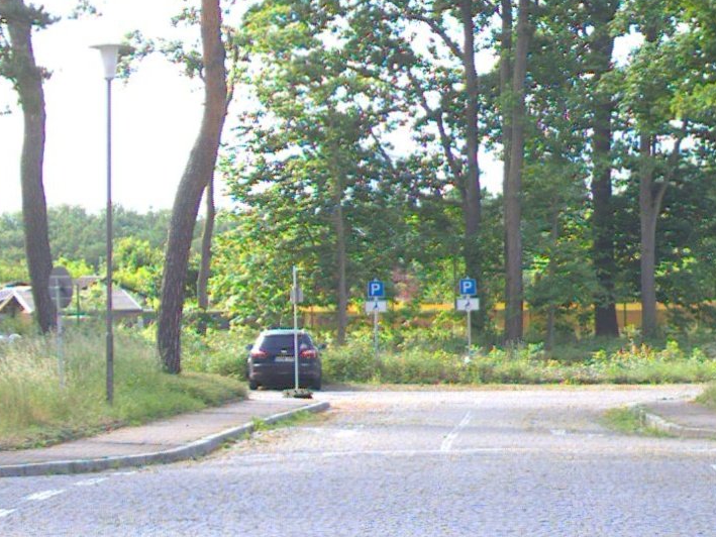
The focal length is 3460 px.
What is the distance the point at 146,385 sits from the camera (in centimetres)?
5086

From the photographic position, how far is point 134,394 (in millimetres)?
50690

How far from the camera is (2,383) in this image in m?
45.5

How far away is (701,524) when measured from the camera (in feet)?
82.9

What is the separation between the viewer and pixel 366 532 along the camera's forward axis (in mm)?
24452
